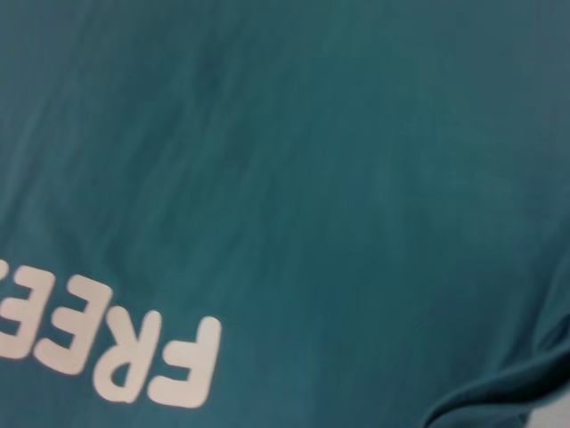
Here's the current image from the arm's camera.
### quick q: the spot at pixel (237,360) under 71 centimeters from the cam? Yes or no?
Yes

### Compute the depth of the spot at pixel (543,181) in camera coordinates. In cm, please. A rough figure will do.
28 centimeters, roughly.

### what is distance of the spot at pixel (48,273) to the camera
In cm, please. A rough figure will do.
I'd estimate 34 centimeters.

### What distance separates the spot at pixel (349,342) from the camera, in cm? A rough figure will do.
Looks like 27 centimeters.

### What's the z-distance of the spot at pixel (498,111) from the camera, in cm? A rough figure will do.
About 30 centimeters from the camera.

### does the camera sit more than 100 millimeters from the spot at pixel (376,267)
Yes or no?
Yes

